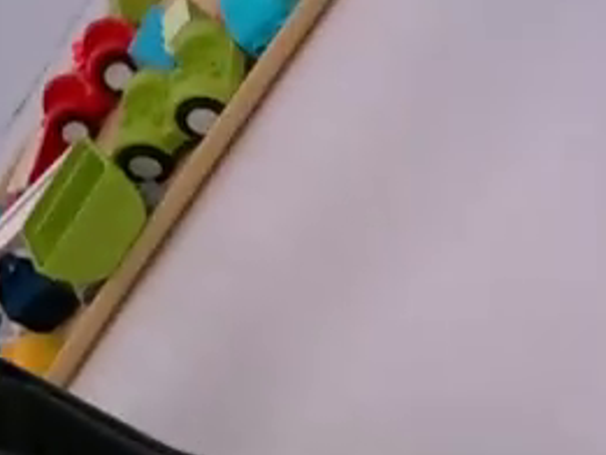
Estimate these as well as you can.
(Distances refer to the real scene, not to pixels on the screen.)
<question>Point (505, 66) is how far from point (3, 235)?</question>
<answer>Best guess: 30.1 centimeters.</answer>
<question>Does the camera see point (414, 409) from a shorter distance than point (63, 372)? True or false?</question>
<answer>True</answer>
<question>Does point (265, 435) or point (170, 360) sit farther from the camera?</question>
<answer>Point (170, 360) is more distant.</answer>
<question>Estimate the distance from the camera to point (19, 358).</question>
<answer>I'd say 49.2 centimeters.</answer>
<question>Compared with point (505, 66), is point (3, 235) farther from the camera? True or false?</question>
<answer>True</answer>
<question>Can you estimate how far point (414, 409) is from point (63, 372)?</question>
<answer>Looks like 24.8 centimeters.</answer>
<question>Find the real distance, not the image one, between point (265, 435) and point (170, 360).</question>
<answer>Close to 9.1 centimeters.</answer>
